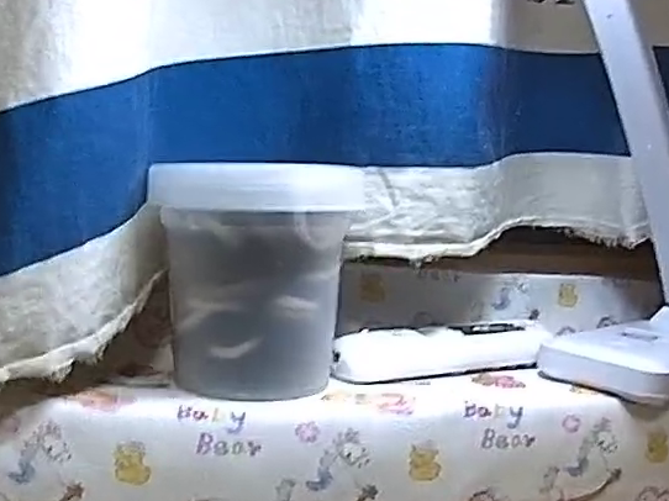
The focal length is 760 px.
Q1. Image-space vertical direction needed to move the plastic tub at pixel x=253, y=232 onto the white desk lamp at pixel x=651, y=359: up or down?
a. down b. up
A1. a. down

Q2. Would a person carrying the plastic tub at pixel x=253, y=232 over to the white desk lamp have to move it toward the right or the left side of the photo?
a. right b. left
A2. a. right

Q3. Is the plastic tub at pixel x=253, y=232 less broad than 20 cm?
a. No b. Yes
A3. b. Yes

